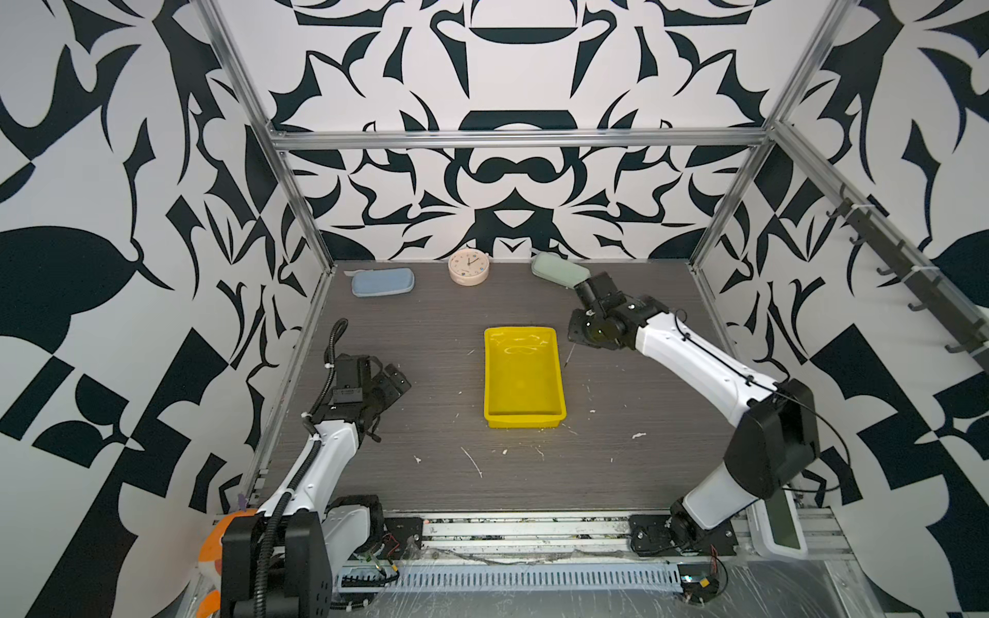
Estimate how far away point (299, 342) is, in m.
1.108
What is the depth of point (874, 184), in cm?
69.9
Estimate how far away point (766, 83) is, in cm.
87.7
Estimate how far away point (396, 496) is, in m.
0.811
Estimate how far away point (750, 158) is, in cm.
98.9
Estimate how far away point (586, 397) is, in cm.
94.8
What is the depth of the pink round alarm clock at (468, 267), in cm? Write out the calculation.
Actual span ≈ 12.5 cm
Edge pixels: (448, 267), (489, 267)
Span in the image = 489 - 448 = 41 px
Focal length ≈ 390 px
Distance from the camera = focal length · actual span / span in the image = 390 · 12.5 / 41 = 118.9 cm
